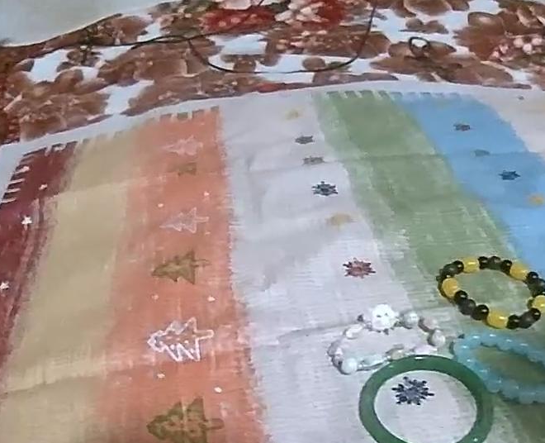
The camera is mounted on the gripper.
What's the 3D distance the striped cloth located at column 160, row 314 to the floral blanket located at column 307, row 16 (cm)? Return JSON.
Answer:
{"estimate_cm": 76.6}
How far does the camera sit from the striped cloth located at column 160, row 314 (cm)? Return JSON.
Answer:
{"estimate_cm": 34.9}
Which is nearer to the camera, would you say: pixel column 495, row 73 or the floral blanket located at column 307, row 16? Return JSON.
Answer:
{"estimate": "pixel column 495, row 73"}
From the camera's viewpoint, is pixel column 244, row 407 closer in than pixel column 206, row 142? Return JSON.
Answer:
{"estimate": true}
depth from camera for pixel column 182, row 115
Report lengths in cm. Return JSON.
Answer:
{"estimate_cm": 64.9}
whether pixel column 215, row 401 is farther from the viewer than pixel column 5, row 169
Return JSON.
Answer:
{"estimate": false}
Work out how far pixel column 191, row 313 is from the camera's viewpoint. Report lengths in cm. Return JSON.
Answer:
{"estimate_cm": 34.7}
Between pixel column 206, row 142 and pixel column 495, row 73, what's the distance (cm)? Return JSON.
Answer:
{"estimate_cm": 51.1}
